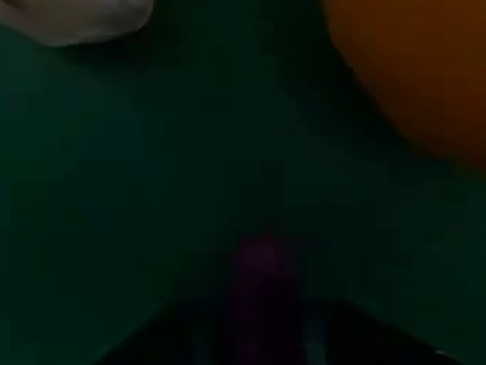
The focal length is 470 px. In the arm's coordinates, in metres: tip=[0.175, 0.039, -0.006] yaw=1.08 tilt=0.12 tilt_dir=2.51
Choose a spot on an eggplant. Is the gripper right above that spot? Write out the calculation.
Eggplant: pixel (259, 355)
Going straight down, the gripper lands at: (264, 315)
Error right in the image ≈ -0.003 m
Error up in the image ≈ -0.003 m
Image right, in the arm's axes = (cos(yaw), sin(yaw)) = (cos(1.08), sin(1.08)) = (0.471, 0.882)
Image up, in the arm's axes = (-sin(yaw), cos(yaw)) = (-0.882, 0.471)
Move = error right × image right + error up × image up = -0.003 × (0.471, 0.882) + (-0.003) × (-0.882, 0.471) = (0.001, -0.004) m
Target = tip + move = (0.175, 0.039) + (0.001, -0.004) = (0.176, 0.035) m
Length of the move = √(0.001² + (-0.004)²) = 0.004 m
Lined up (within 0.02 m)? 0.004 < 0.02, so yes
